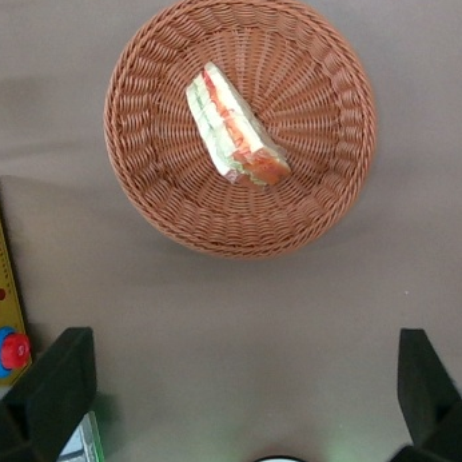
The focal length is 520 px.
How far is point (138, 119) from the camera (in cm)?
58.5
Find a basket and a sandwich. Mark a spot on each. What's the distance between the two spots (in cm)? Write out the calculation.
Basket: at (146, 71), depth: about 56.7 cm
Sandwich: at (238, 124), depth: about 50.1 cm
Offset across the image: about 12.6 cm
Depth offset = 56.7 - 50.1 = 6.6 cm
Total distance = sqrt(offset across the image^2 + depth offset^2) = sqrt(12.6^2 + 6.6^2) = 14.2 cm
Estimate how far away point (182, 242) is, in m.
0.581
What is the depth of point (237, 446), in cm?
70.9
